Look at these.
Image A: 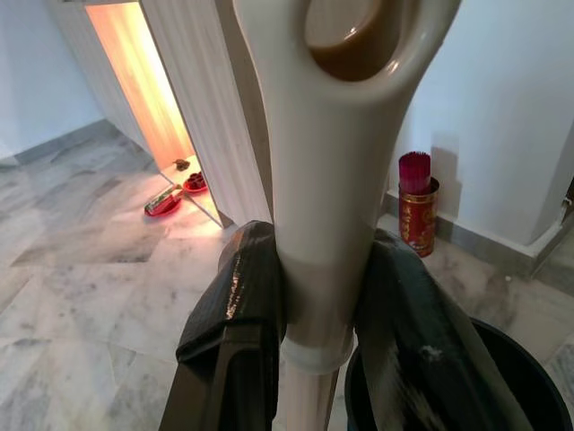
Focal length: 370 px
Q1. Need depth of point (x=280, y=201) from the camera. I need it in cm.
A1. 7.1 centimetres

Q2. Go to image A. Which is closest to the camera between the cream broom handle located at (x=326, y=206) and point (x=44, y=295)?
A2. The cream broom handle located at (x=326, y=206)

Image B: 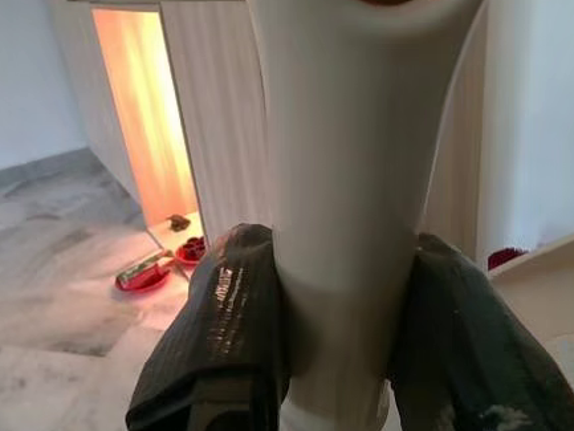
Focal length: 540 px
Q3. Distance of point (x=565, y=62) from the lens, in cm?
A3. 83.0 centimetres

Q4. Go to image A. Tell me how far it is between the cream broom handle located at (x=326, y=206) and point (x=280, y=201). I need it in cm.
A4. 1.0 centimetres

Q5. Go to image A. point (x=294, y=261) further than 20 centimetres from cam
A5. No

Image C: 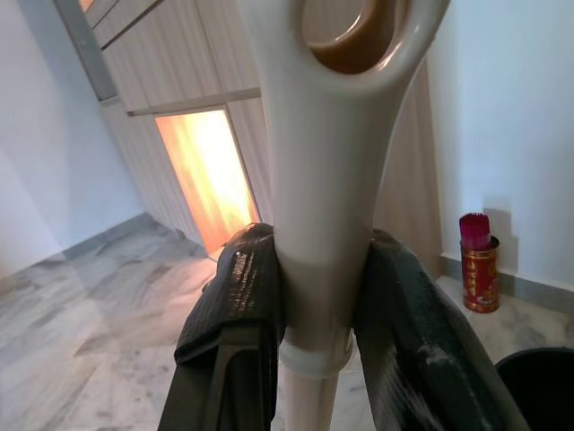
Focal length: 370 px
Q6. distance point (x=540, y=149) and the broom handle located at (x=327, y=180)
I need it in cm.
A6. 106.2 centimetres

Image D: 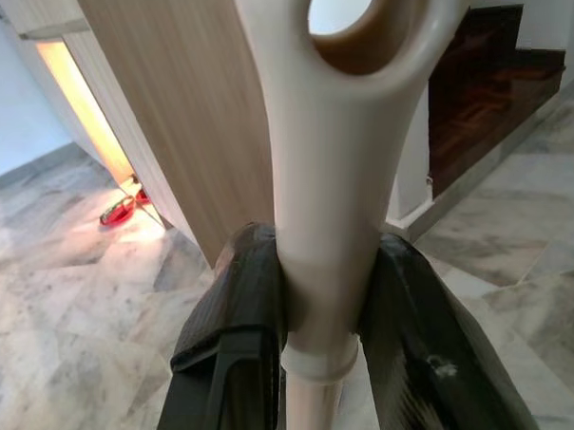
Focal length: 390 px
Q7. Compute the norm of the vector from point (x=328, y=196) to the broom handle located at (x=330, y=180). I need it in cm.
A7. 0.3 centimetres

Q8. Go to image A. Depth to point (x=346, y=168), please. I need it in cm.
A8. 6.2 centimetres

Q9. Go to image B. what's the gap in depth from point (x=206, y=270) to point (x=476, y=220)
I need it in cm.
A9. 100.5 centimetres

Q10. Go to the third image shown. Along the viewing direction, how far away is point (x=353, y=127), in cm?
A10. 6.0 centimetres

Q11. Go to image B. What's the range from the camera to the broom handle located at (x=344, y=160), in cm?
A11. 6.4 centimetres

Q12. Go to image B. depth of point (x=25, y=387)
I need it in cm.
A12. 125.2 centimetres

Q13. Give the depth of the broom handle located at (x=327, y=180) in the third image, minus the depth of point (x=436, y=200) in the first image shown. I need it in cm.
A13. -88.2 centimetres

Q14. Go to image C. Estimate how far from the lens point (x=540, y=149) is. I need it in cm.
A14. 91.3 centimetres

